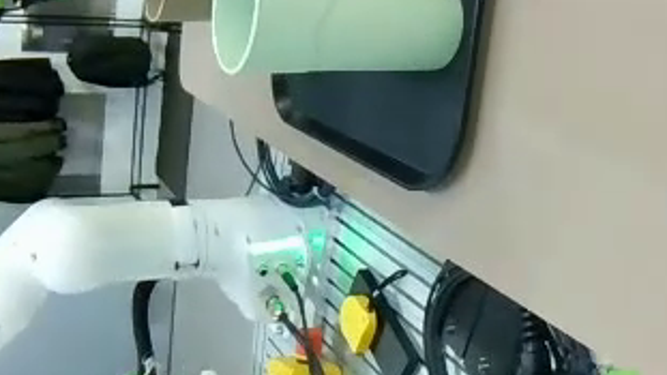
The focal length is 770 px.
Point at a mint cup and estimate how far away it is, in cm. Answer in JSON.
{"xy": [297, 11], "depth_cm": 46.1}
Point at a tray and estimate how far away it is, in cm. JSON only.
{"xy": [402, 123], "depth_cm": 61.0}
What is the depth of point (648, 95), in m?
0.393
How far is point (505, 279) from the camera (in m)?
0.502
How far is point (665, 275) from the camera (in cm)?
38.3
